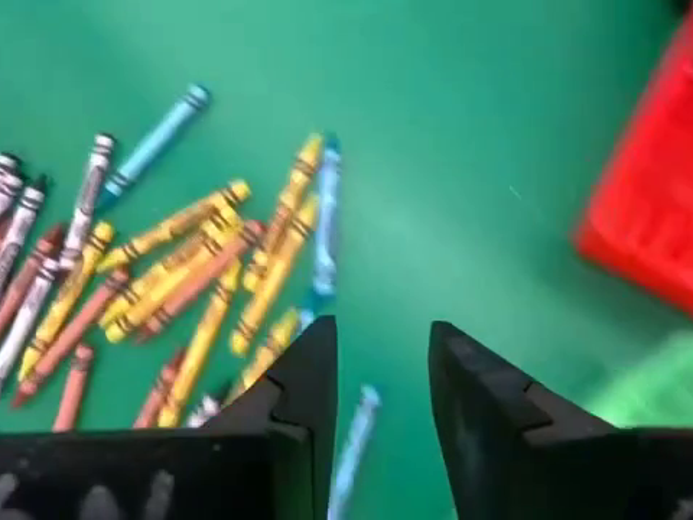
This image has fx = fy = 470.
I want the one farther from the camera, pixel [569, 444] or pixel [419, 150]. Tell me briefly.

Pixel [419, 150] is the farther one.

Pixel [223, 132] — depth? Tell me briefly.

Somewhere near 0.274 m.

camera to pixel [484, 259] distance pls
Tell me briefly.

I'd say 0.250 m.

